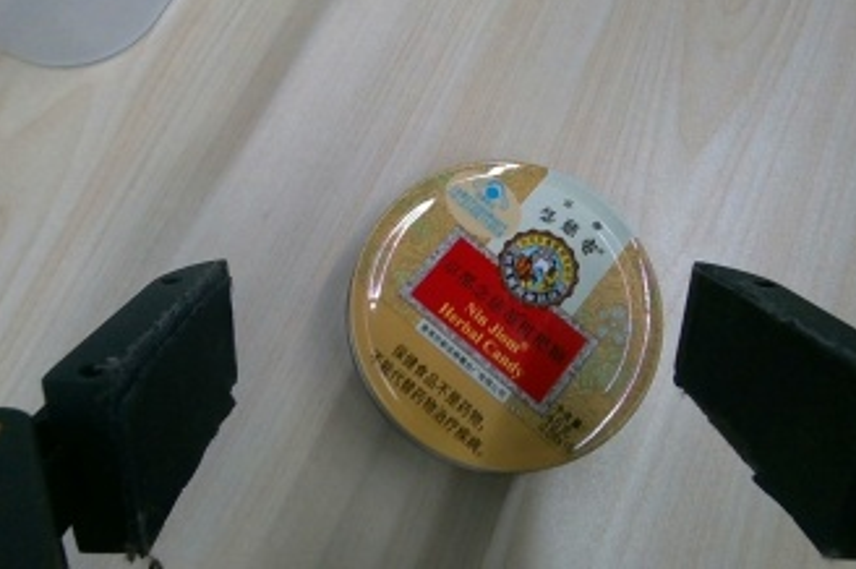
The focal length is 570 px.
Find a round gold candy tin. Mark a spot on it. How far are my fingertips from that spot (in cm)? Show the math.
Where the fingertips would meet: at (455, 293), depth ≈ 11.4 cm
Round gold candy tin: at (504, 301), depth ≈ 12.7 cm
Forward = object depth - fingertip depth = 12.7 - 11.4 = 1.3 cm
Right of the fingertips ≈ 1.2 cm
Down from the fingertips ≈ 0.3 cm
Straight-line distance = √(forward² + right² + down²) = √(1.3² + 1.2² + 0.3²) = 1.8 cm
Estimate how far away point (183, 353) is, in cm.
7.7
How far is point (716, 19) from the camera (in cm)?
17.7
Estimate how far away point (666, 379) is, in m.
0.147
